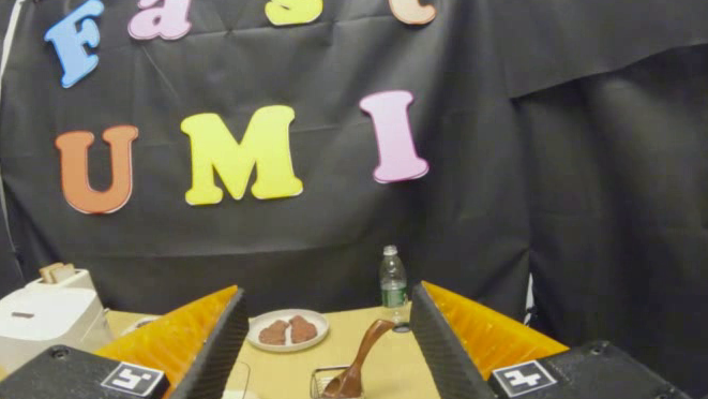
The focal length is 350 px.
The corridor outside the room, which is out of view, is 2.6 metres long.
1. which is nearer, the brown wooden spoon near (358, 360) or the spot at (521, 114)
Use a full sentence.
Of the brown wooden spoon near (358, 360) and the spot at (521, 114), the one in front from the camera's view is the brown wooden spoon near (358, 360).
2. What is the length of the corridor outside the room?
2.6 metres
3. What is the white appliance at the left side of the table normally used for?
It is normally used for toasting slices of bread.
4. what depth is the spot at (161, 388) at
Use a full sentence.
Relative to the camera, the spot at (161, 388) sits at a depth of 2.7 in.
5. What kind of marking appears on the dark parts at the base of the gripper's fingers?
Each bears a square, black-and-white marker resembling a fiducial tag.
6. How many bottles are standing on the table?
One bottle
